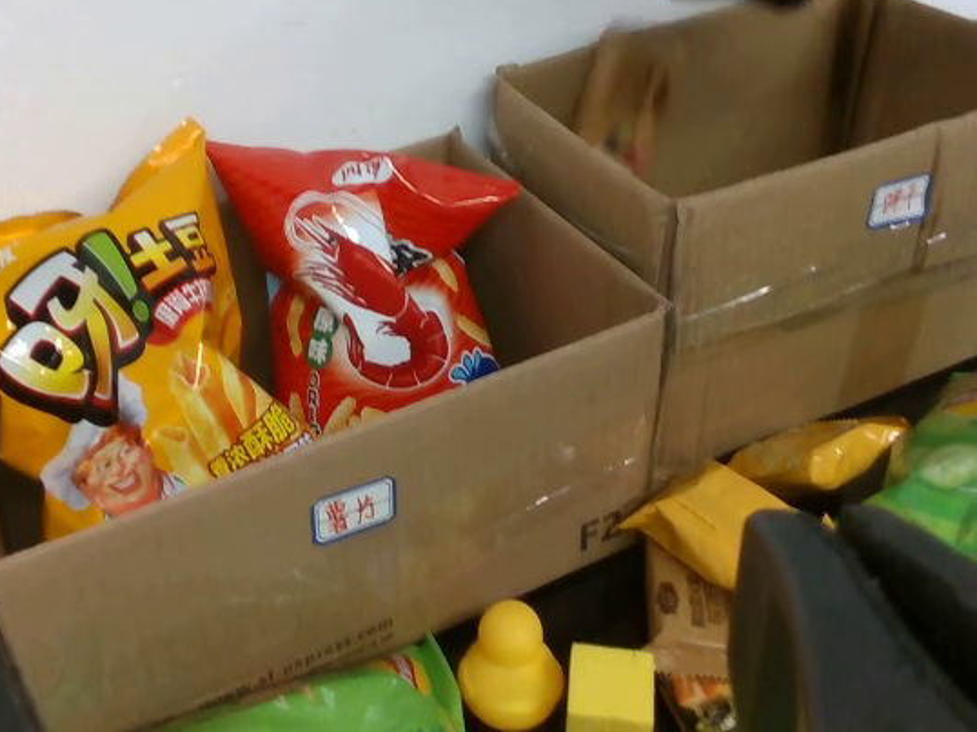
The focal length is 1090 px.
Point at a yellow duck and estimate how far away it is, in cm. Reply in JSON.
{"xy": [511, 678], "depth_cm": 50.2}
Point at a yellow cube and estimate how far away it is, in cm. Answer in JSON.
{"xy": [611, 682], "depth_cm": 48.4}
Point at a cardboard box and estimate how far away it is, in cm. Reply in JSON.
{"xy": [814, 267], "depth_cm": 55.9}
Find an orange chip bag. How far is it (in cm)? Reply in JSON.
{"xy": [98, 324], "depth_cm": 51.1}
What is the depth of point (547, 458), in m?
0.513
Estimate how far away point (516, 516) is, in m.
0.523
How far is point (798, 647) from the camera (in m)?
0.085
